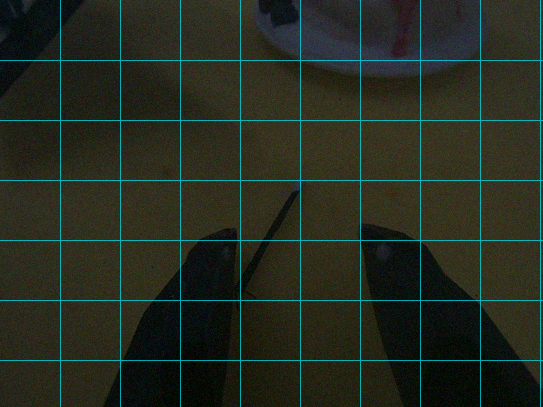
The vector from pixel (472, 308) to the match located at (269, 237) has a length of 6.1 cm.
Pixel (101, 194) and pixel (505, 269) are 13.7 cm apart.
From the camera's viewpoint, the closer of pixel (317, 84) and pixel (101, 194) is pixel (101, 194).
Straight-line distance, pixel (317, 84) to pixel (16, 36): 11.5 cm.
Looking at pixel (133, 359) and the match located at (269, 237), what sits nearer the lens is pixel (133, 359).
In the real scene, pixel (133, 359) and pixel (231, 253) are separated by 3.7 cm, point to point.
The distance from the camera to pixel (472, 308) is 6.2 cm.
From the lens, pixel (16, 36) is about 10.1 cm away.
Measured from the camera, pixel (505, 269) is 10.0 cm away.
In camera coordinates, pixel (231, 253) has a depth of 8.8 cm.
